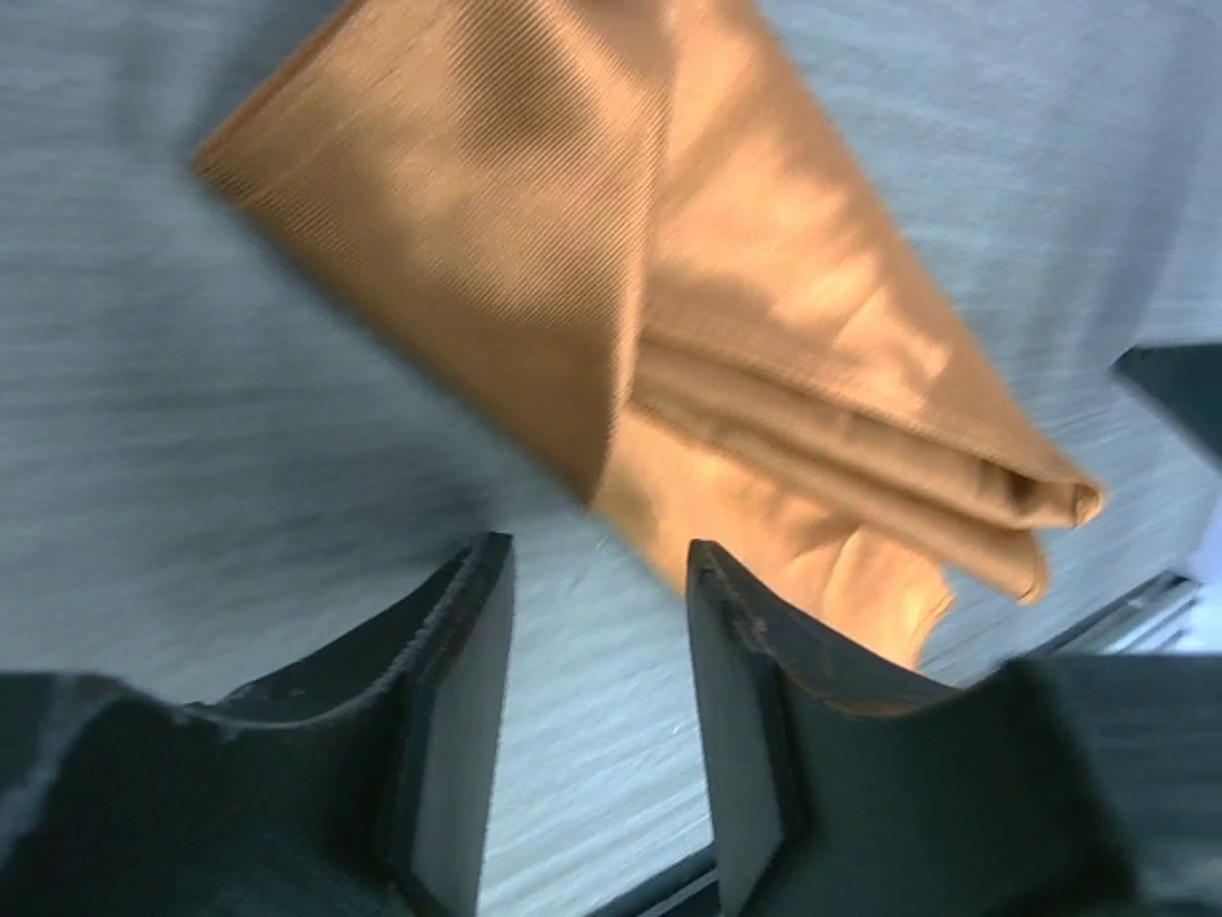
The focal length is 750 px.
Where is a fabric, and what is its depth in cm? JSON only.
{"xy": [596, 209], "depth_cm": 10.4}
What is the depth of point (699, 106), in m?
0.13
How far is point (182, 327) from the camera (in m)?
0.11
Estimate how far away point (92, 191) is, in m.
0.10
